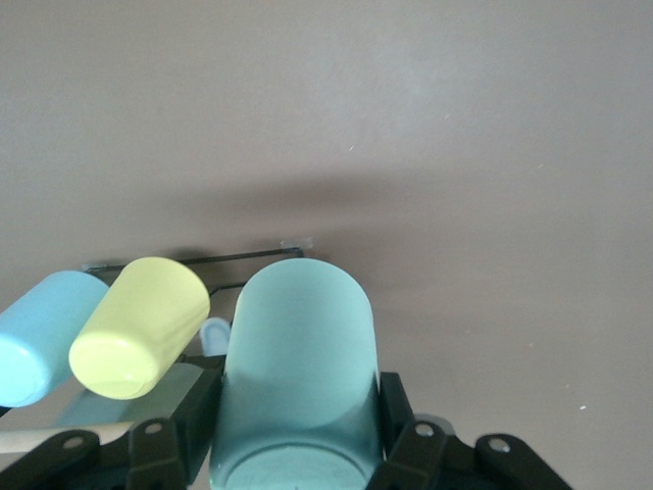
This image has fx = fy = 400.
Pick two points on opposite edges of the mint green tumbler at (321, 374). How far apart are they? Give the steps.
Real size: about 5.5 cm
Opposite edges: (225, 374), (377, 374)
Apparent size = 377 - 225 = 152 px
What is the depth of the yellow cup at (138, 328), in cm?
27.1
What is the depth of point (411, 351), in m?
0.41
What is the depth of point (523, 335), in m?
0.41
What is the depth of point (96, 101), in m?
0.35
